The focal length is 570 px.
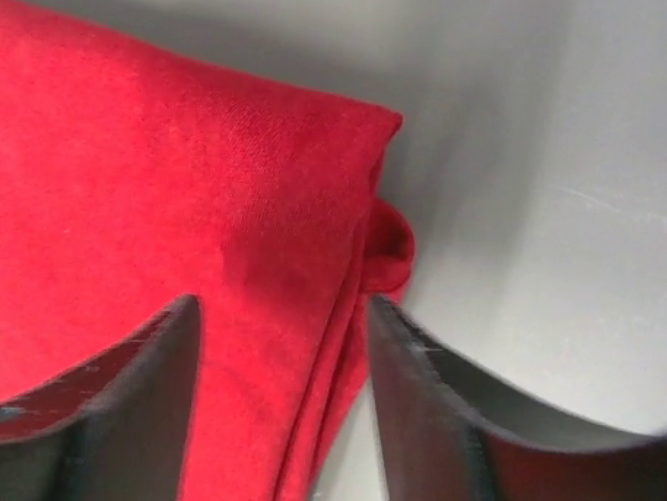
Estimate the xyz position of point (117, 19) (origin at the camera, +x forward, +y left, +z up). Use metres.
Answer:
(0.164, 0.065, 0.069)

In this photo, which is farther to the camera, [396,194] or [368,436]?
[368,436]

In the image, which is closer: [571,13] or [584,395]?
[571,13]

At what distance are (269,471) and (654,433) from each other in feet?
0.373

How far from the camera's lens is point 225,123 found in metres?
0.144

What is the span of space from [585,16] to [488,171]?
0.043 meters

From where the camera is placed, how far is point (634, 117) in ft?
0.459

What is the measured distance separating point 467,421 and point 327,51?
0.361 ft

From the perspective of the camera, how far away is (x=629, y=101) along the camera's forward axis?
0.455 feet

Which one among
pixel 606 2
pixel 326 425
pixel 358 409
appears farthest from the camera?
pixel 358 409

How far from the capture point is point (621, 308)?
160 millimetres

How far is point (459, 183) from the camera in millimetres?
158

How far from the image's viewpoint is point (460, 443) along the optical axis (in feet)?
0.230

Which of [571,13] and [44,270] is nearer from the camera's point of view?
[571,13]

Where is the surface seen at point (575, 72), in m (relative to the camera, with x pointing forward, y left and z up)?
(0.139, -0.058, 0.043)

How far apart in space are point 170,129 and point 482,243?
9.2 cm

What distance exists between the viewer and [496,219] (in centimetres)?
15.9

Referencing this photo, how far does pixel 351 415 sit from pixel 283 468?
0.032m

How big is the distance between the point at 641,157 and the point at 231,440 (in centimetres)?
13.9

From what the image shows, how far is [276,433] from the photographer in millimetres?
173

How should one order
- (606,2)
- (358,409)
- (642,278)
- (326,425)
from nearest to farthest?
(606,2)
(642,278)
(326,425)
(358,409)

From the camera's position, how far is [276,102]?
0.142 m

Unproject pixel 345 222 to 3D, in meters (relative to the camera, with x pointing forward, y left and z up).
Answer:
(0.146, -0.003, 0.007)
